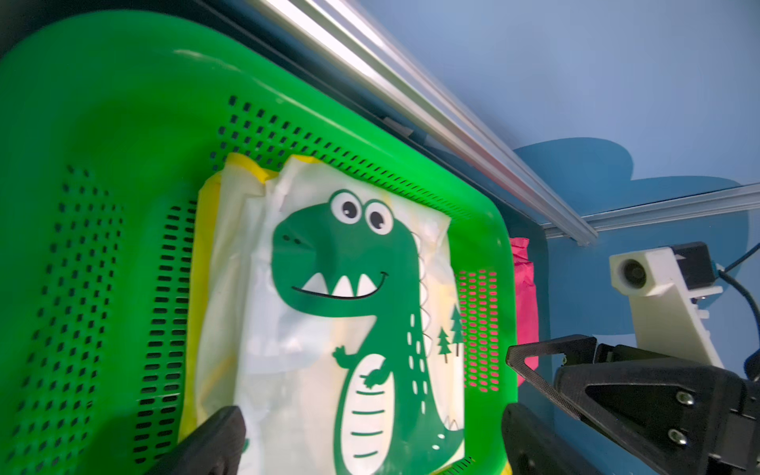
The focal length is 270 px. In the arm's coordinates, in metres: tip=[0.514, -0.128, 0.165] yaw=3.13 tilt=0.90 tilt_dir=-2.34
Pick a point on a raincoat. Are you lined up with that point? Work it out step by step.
Raincoat: pixel (329, 307)
Going straight down, the gripper lands at: (284, 353)
Gap right in the image ≈ 0.027 m
Gap up in the image ≈ 0.024 m
Image right, in the arm's axes = (cos(yaw), sin(yaw)) = (cos(3.13), sin(3.13)) = (-1.000, 0.012)
Image up, in the arm's axes = (-sin(yaw), cos(yaw)) = (-0.012, -1.000)
Move = gap right × image right + gap up × image up = 0.027 × (-1.000, 0.012) + 0.024 × (-0.012, -1.000) = (-0.027, -0.024) m
Target = tip + move = (0.514, -0.128) + (-0.027, -0.024) = (0.487, -0.152) m
Distance to move = √((-0.027)² + (-0.024)²) = 0.036 m
Lined up (within 0.02 m)? 0.036 ≥ 0.02, so no
